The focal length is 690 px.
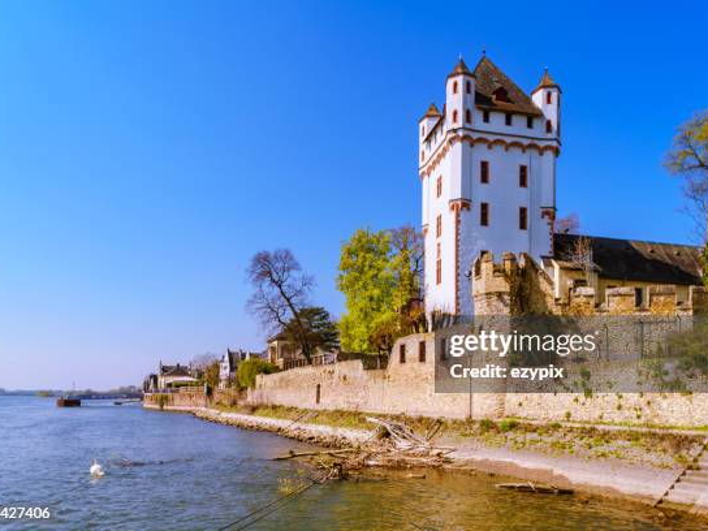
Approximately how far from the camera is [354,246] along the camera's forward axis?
163 ft

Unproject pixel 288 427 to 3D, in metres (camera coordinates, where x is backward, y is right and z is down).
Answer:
(-50.16, -4.77, 11.76)

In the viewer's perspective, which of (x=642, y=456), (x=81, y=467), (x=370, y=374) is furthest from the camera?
(x=370, y=374)

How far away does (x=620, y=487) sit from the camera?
2136 cm

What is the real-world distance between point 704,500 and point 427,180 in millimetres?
28608

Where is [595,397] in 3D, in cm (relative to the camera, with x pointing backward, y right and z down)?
(-2649, 931, 509)

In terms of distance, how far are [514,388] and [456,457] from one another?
4.15m

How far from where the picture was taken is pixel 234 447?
41.9 m

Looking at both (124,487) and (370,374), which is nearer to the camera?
(124,487)

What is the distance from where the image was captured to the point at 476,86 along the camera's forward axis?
4091 cm

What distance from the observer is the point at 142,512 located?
72.5ft

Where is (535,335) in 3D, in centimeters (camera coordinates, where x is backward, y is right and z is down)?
(-3119, 824, 316)

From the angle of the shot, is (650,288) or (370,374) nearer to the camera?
(650,288)

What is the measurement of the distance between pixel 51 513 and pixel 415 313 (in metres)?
26.9

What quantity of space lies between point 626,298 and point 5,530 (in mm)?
24605

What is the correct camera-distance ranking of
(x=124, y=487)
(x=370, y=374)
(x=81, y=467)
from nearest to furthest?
(x=124, y=487), (x=81, y=467), (x=370, y=374)

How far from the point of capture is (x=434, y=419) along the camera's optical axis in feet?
110

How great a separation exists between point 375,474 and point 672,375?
11.8 m

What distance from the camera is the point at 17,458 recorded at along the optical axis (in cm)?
3828

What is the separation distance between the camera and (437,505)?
21467 millimetres

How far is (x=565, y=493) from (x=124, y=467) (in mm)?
20851

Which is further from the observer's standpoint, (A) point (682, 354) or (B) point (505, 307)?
(B) point (505, 307)

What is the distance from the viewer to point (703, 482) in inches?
763
